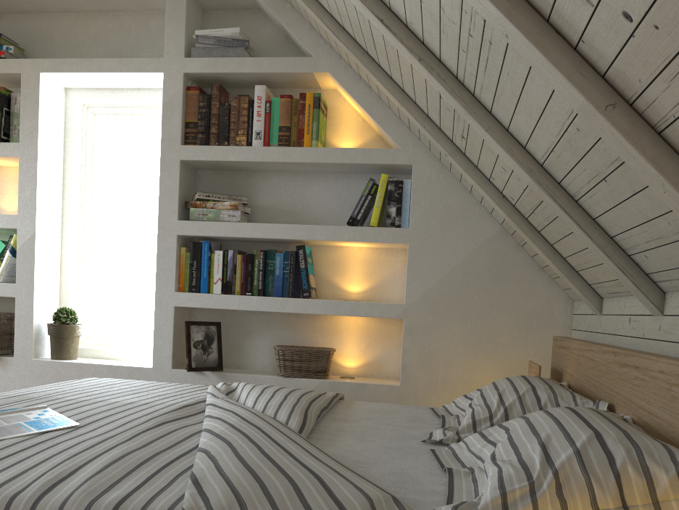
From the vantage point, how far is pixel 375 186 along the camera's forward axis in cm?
281

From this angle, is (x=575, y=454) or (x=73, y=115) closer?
(x=575, y=454)

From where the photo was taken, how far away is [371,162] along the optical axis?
2796 mm

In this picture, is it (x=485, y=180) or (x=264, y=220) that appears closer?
(x=485, y=180)

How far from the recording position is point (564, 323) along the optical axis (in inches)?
103

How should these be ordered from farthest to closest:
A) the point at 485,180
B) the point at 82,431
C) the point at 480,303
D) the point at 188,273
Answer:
the point at 188,273 > the point at 480,303 > the point at 485,180 > the point at 82,431

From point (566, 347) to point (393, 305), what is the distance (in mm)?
796

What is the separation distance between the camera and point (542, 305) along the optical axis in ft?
8.63

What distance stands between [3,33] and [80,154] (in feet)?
2.30

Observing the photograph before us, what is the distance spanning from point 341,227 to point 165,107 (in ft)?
3.17

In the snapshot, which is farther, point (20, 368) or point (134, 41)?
point (134, 41)

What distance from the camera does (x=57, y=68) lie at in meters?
3.06

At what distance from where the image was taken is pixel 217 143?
2.95m

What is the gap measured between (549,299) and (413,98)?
1.01 meters

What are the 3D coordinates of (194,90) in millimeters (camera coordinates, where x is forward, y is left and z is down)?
(2988, 650, -728)

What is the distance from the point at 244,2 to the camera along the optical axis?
3088 mm

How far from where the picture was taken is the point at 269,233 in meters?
2.84

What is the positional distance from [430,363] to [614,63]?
186 centimetres

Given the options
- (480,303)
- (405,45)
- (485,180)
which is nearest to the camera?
(405,45)

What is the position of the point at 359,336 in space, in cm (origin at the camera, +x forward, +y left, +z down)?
(294, -9, 38)

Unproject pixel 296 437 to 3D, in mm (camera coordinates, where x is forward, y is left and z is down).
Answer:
(1271, 89, 371)

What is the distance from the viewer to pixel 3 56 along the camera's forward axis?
10.2 feet

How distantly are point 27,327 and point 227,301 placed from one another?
3.23 ft
